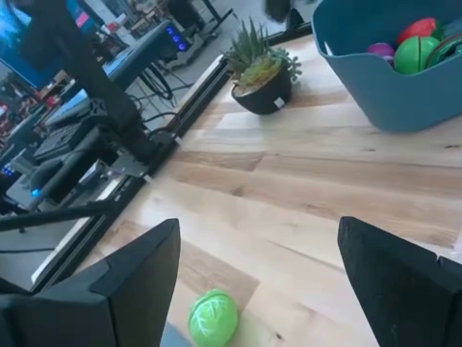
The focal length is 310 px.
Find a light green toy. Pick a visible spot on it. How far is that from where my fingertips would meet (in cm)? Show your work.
Where the fingertips would meet: at (260, 228), depth ≈ 10.9 cm
Light green toy: at (213, 317), depth ≈ 27.9 cm
Ahead = object depth − fingertip depth = 27.9 − 10.9 = 17.0 cm
Right of the fingertips ≈ -2.6 cm
Down from the fingertips ≈ 10.9 cm
Total distance = √(ahead² + right² + down²) = √(17.0² + (-2.6)² + 10.9²) = 20.4 cm
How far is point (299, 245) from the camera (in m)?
0.32
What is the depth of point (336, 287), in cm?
26.8
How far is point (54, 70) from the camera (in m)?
1.18
